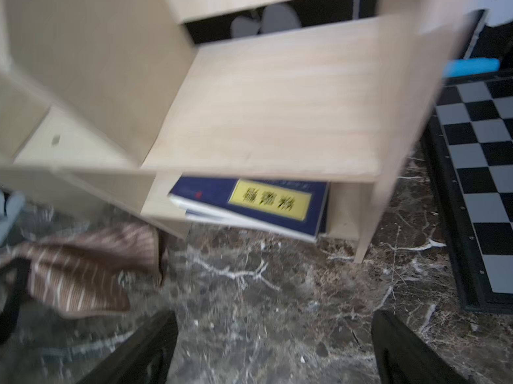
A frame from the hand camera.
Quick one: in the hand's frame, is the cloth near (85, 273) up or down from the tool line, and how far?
Down by 13.8 cm.
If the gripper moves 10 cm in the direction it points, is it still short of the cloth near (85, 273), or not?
Yes.
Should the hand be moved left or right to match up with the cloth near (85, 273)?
Left.
